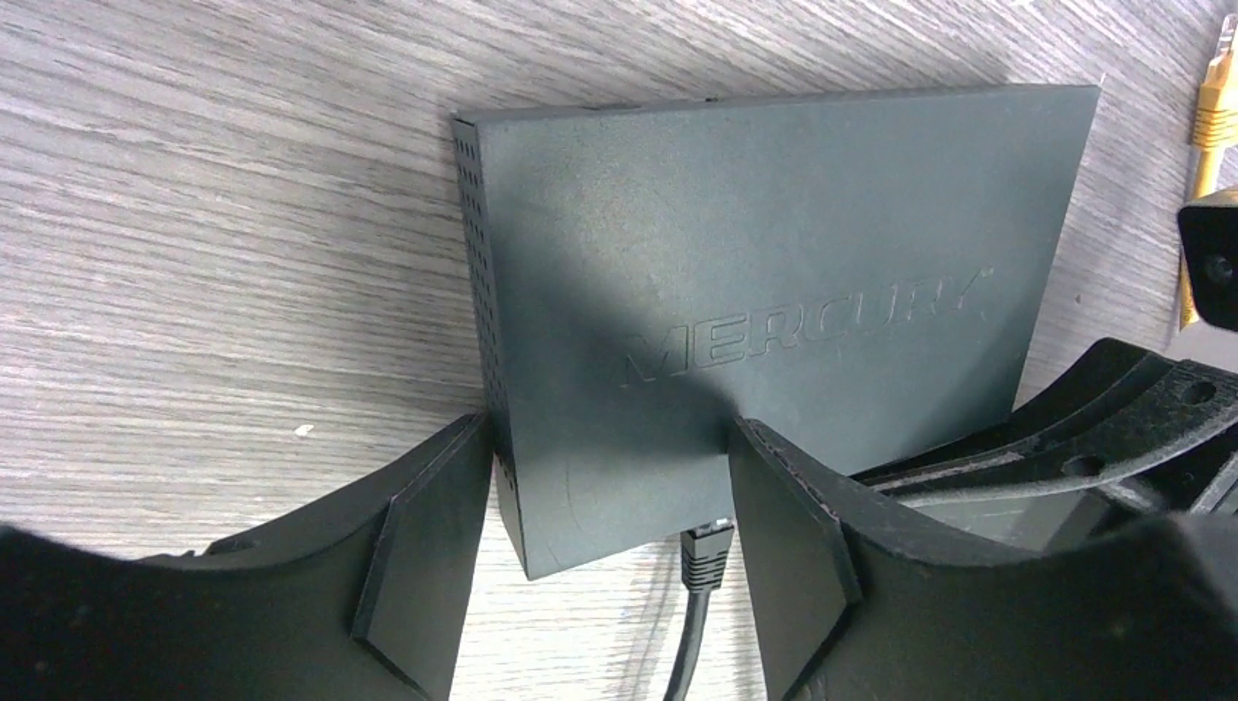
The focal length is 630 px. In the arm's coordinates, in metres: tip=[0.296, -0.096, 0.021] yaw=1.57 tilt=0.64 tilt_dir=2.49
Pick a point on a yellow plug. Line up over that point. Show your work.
Yellow plug: pixel (1209, 139)
Spot straight below the gripper: (605, 429)
Gap right in the image ≈ 0.238 m
Gap up in the image ≈ 0.060 m
Image right, in the arm's axes = (cos(yaw), sin(yaw)) = (cos(1.57), sin(1.57)) = (0.001, 1.000)
Image up, in the arm's axes = (-sin(yaw), cos(yaw)) = (-1.000, 0.001)
Move = gap right × image right + gap up × image up = 0.238 × (0.001, 1.000) + 0.060 × (-1.000, 0.001) = (-0.060, 0.238) m
Target = tip + move = (0.296, -0.096) + (-0.060, 0.238) = (0.236, 0.142) m
Distance to move = √((-0.060)² + 0.238²) = 0.245 m
Lined up already (within 0.02 m)? 0.245 ≥ 0.02, so no
